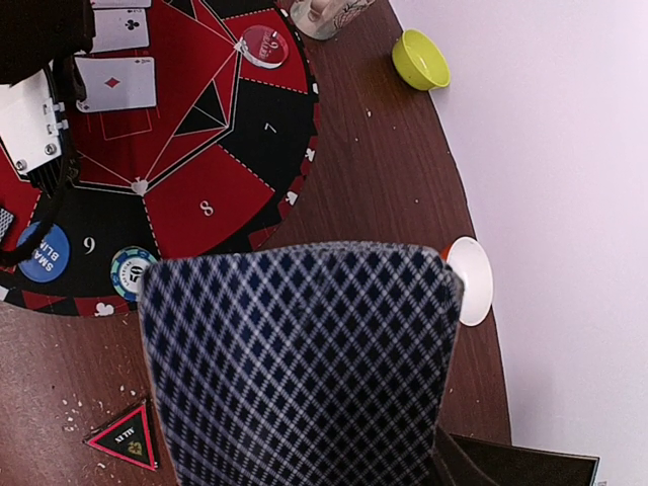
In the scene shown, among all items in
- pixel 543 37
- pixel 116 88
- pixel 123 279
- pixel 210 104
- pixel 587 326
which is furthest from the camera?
pixel 587 326

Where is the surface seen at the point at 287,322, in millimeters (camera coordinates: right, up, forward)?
(-7, -14, 58)

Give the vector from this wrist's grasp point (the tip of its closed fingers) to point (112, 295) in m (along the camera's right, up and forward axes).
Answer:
(-0.175, 0.011, 0.145)

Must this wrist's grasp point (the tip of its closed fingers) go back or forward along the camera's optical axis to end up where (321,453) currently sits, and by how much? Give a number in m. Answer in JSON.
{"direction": "back", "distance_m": 0.032}

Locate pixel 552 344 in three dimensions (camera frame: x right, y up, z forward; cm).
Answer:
(37.2, -17.4, 47.1)

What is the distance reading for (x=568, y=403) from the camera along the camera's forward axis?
45.1cm

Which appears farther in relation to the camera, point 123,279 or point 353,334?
point 123,279

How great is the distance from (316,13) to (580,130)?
1.307ft

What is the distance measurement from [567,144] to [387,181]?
0.282m

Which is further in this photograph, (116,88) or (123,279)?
(116,88)

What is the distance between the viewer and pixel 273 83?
36.4cm

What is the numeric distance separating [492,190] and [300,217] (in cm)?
34.2

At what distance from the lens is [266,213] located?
33.1 cm

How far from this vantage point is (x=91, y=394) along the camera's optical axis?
0.211 metres

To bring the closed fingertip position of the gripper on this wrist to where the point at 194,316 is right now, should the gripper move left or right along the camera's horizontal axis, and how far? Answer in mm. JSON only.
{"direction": "left", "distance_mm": 24}

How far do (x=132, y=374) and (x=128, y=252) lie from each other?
10.1cm

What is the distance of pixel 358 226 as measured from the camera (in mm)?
399

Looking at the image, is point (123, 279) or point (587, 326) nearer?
point (123, 279)

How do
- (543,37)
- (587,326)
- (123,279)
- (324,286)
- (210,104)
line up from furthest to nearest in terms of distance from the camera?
(587,326)
(543,37)
(210,104)
(123,279)
(324,286)

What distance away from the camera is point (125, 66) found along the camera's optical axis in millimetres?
265

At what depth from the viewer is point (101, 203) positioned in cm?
24.3

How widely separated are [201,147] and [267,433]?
29.7cm

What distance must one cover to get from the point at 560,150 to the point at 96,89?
0.582m

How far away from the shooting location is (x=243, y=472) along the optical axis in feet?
0.183

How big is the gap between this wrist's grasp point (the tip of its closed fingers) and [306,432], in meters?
0.038

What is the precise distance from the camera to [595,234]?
397mm

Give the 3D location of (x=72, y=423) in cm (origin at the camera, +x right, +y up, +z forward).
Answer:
(-20.6, -14.7, 19.5)
